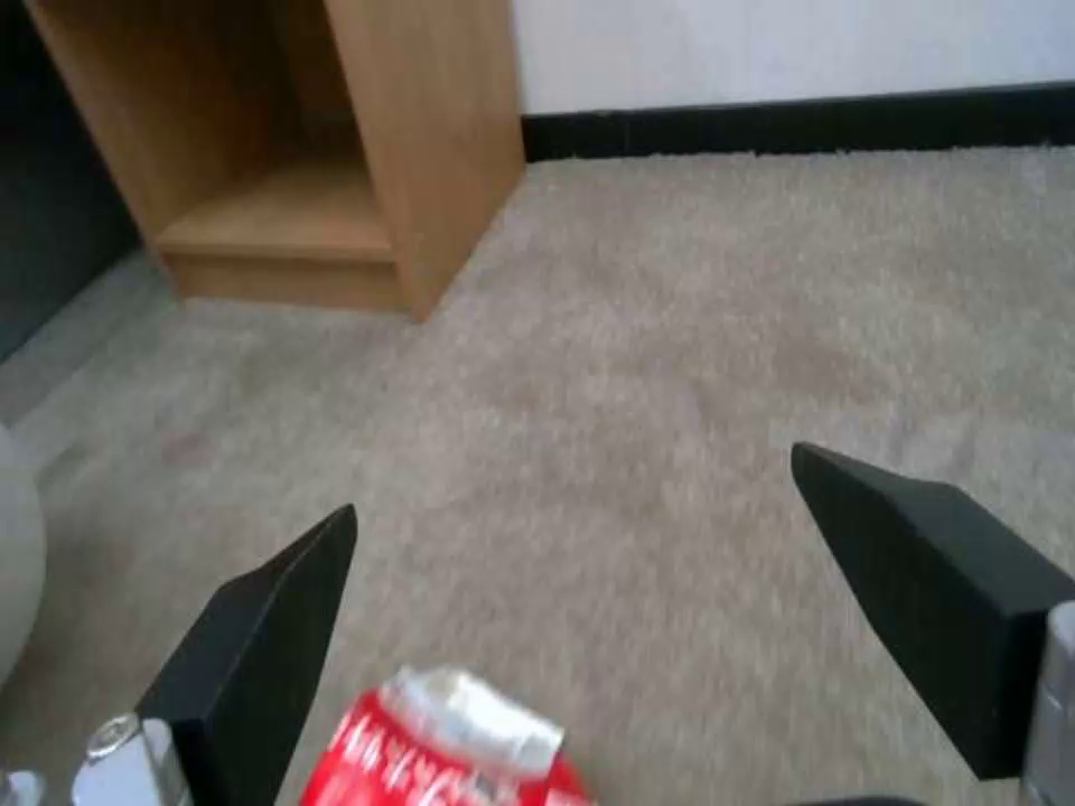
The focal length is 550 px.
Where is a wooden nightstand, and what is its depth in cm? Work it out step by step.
Pixel: (336, 169)
Edge pixels: (104, 160), (524, 160)
Apparent size = 524 - 104 = 420 px
Physical size ≈ 49.5 cm
Distance = focal length · physical size / apparent size = 550 · 49.5 / 420 = 64.8 cm
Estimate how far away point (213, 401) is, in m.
0.55
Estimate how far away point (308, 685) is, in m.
0.11
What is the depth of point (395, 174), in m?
0.52
